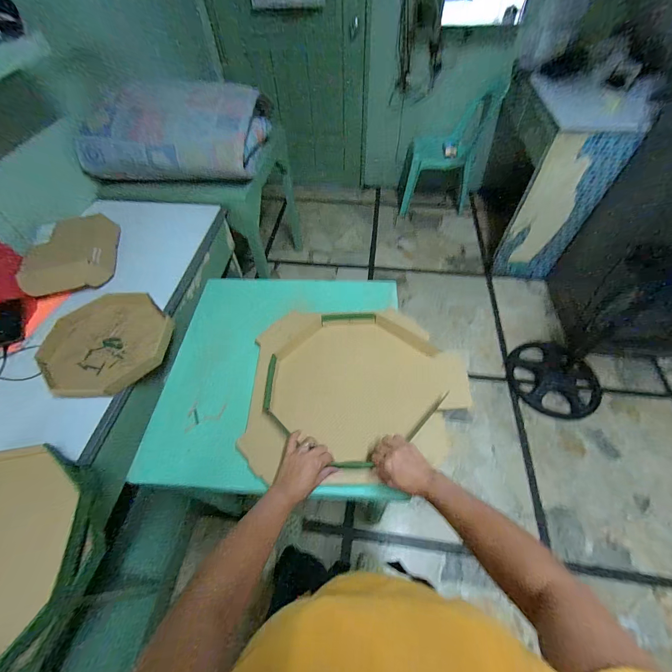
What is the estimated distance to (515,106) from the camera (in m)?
1.84

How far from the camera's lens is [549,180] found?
146.5cm

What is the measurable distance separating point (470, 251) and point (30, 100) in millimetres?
2103

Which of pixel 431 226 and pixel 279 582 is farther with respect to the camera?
pixel 431 226

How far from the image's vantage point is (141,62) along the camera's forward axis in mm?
1101

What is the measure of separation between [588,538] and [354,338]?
116.0cm

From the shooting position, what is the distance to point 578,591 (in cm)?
30.8

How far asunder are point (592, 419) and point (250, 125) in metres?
1.90

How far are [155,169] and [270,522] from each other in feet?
4.17

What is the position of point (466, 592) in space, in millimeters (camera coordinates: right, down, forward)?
(443, 875, 1043)

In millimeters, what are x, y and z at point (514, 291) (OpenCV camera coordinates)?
(1022, -258, 1758)

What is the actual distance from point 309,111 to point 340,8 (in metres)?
0.52

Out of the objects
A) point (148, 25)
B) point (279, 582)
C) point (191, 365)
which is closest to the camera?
point (191, 365)

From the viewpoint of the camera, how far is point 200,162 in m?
1.14

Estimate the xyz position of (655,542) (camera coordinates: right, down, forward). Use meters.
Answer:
(1.144, 0.738, 1.095)

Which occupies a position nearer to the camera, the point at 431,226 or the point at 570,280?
the point at 570,280

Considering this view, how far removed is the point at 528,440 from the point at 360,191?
1977 mm

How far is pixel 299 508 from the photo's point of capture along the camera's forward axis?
1147mm

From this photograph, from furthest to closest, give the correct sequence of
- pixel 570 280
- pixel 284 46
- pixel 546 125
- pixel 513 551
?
pixel 284 46
pixel 570 280
pixel 546 125
pixel 513 551

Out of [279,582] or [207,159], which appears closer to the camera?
[279,582]

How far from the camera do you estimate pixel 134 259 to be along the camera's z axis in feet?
3.57

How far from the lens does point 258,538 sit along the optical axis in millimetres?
426

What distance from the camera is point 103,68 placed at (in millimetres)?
1015
